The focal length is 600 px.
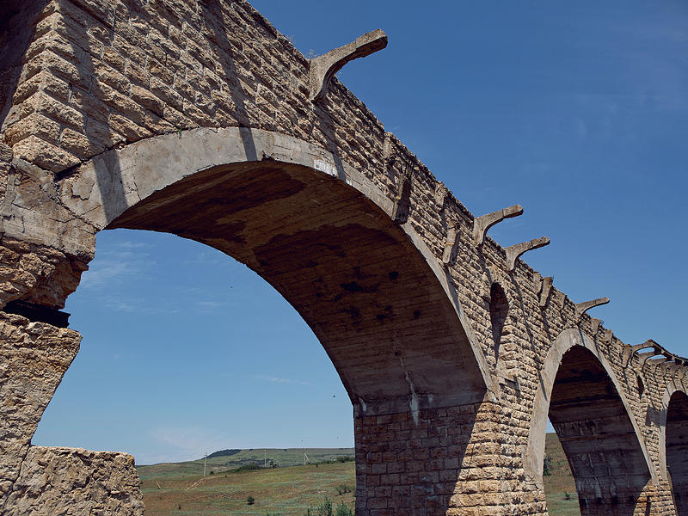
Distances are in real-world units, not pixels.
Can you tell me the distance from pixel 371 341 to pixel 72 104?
20.0 feet

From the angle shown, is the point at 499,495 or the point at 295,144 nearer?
the point at 295,144

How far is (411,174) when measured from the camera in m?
7.68

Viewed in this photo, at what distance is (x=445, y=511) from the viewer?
8.11 meters

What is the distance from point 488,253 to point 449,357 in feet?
6.93

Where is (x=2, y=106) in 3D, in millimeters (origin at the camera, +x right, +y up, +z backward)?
(-2006, 891, -3539)

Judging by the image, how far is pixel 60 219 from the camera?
10.6 ft

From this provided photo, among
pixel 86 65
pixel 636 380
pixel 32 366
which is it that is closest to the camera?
pixel 32 366

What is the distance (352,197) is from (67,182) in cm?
368

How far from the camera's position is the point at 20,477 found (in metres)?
2.79

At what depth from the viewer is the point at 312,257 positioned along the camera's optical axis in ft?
25.8

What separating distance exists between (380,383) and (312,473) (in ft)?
81.8

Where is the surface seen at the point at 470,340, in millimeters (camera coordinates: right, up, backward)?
(1770, -1145, -8385)

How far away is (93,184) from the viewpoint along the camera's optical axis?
11.4 ft

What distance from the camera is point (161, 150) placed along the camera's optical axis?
13.1 ft

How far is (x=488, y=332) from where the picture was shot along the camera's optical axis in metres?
9.13

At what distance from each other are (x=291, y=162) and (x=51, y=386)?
2996 mm

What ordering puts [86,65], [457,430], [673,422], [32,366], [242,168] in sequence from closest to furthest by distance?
[32,366] → [86,65] → [242,168] → [457,430] → [673,422]

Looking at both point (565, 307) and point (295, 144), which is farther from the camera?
point (565, 307)

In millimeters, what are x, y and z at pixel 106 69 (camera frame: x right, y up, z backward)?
(-1508, 1198, -3823)

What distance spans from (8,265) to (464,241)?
275 inches

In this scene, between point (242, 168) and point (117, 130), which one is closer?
point (117, 130)

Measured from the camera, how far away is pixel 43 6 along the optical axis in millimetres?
3591
